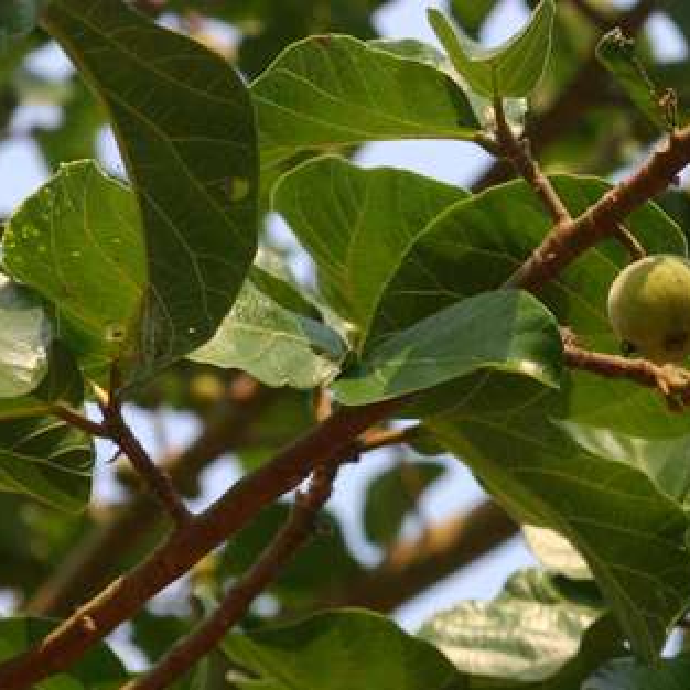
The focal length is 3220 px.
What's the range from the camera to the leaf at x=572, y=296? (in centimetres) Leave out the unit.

100.3

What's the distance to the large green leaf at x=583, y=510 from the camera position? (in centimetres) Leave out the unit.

102.1

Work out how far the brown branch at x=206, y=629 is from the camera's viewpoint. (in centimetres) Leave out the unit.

101.1

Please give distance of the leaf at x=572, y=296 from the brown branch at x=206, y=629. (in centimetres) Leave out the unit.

15.5

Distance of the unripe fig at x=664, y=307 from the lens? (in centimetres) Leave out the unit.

91.9

